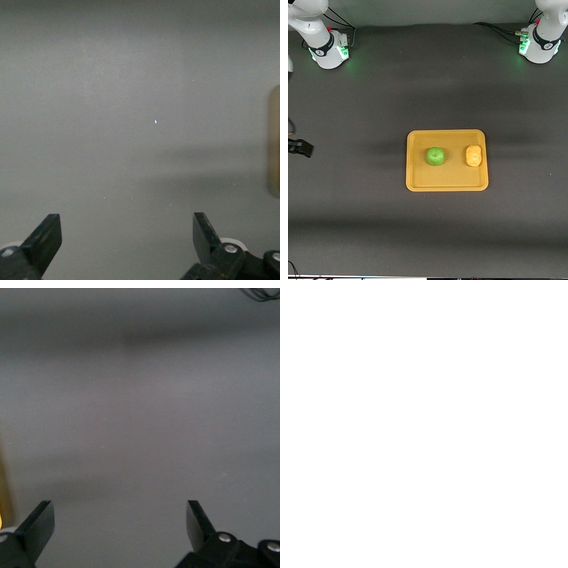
As seen in the photo, which lies farther from the camera: pixel (260, 394) or pixel (202, 535)?
Answer: Of pixel (260, 394) and pixel (202, 535), the more distant from the viewpoint is pixel (260, 394).
Checking: how far is pixel (206, 372) from my camera right now? No need to be exact.
Answer: Pixel (206, 372) appears at a camera distance of 50 cm.
Less than 100 cm between the lens and pixel (127, 406)?
Answer: Yep
What's the camera's distance to pixel (164, 508)? No need to be exact.
Answer: The z-distance from the camera to pixel (164, 508) is 54 cm.
